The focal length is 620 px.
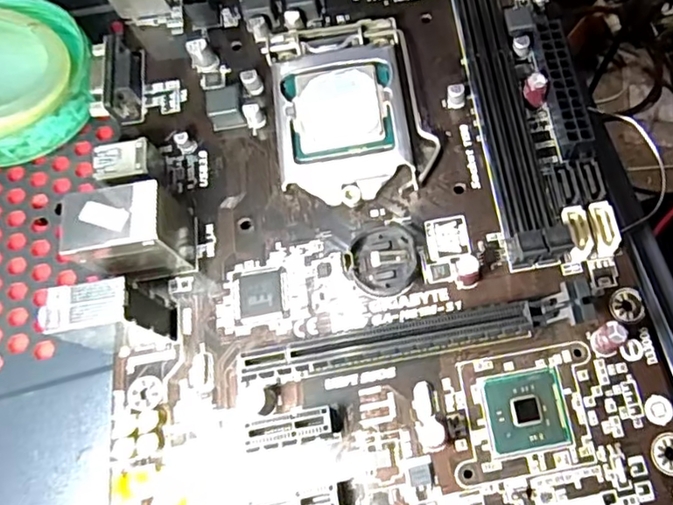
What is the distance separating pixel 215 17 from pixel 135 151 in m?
0.071

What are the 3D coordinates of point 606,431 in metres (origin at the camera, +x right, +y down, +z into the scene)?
(0.082, 0.054, 0.177)

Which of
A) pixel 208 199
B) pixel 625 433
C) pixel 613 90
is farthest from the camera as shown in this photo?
pixel 613 90

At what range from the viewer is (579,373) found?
18.4 cm

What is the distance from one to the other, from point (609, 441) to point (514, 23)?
0.151 meters

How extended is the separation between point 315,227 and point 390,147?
3.9 centimetres

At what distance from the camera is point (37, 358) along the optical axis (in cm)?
22.1

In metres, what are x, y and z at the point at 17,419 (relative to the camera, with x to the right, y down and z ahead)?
(-0.094, 0.050, 0.215)

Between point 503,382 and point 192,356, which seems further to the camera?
point 192,356

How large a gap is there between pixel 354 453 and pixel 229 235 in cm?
8.4

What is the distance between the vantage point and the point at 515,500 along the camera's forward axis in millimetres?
177

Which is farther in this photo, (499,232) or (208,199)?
(208,199)

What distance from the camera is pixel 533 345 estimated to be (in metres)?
0.190

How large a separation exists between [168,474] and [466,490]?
0.087m

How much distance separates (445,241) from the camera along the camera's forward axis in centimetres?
20.8

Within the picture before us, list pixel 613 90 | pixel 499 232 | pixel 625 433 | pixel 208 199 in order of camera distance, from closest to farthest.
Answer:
pixel 625 433 → pixel 499 232 → pixel 208 199 → pixel 613 90

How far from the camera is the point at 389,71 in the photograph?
0.228m

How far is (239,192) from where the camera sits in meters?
0.228

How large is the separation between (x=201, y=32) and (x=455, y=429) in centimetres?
17.9

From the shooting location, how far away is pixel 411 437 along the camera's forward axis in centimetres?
18.9

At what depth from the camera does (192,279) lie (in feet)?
0.720

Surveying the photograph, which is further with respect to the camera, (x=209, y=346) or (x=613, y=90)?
(x=613, y=90)

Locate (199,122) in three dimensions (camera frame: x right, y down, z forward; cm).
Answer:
(-4.9, -4.9, 23.9)
